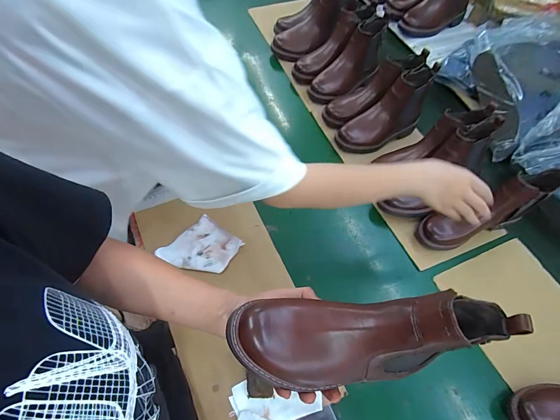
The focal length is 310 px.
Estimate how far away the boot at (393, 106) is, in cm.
77.7
